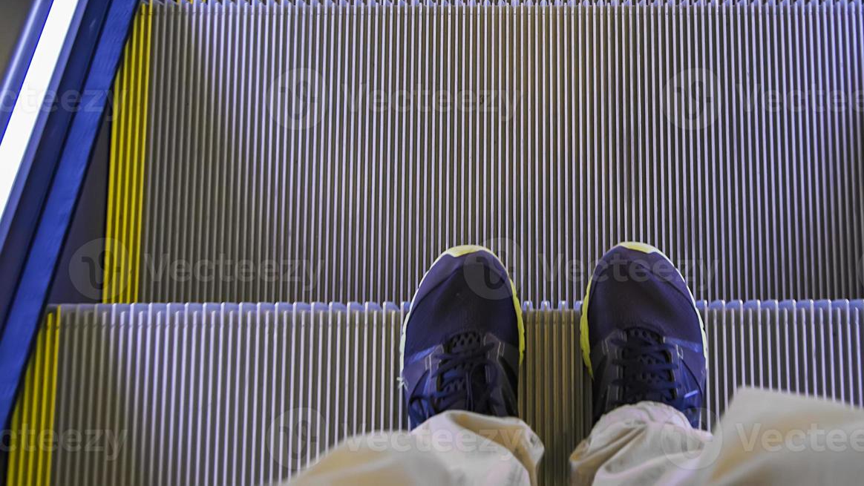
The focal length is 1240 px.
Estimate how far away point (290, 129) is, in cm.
118.2
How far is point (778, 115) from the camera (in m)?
1.184
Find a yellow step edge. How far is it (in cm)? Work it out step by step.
Position in the image: (129, 165)
Endpoints: (118, 303), (142, 4)
Span in the image = √((142 − 118)² + (303 − 4)²) = 300 px
Real span ≈ 28.1 cm
Distance from the camera = focal length × real span ÷ span in the image = 1240 × 28.1 ÷ 300 = 116.1 cm
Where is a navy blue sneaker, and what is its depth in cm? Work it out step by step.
Position in the image: (463, 337)
Endpoints: (452, 409), (473, 246)
Span in the image = √((473 − 452)² + (409 − 246)²) = 164 px
Real span ≈ 14.4 cm
Distance from the camera = focal length × real span ÷ span in the image = 1240 × 14.4 ÷ 164 = 108.9 cm
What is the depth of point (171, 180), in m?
1.172
